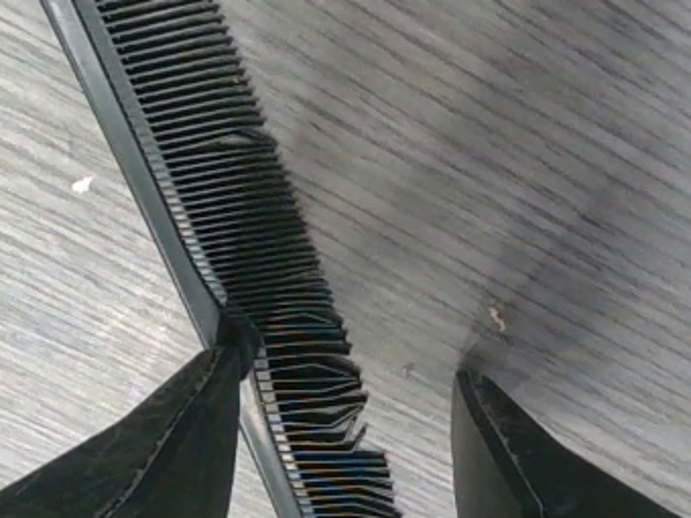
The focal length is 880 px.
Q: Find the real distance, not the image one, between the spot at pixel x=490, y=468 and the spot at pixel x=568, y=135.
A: about 0.046 m
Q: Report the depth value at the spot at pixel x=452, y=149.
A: about 0.122 m
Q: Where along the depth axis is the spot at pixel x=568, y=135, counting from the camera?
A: about 0.117 m
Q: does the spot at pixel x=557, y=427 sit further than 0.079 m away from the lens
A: yes
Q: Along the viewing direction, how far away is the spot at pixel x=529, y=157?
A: about 0.120 m
